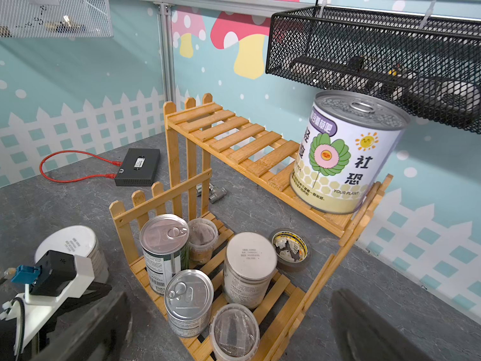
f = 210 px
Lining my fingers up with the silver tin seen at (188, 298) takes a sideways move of 0.066 meters to the left.
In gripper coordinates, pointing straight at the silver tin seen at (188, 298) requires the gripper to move down.
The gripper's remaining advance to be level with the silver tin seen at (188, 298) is 0.163 meters.
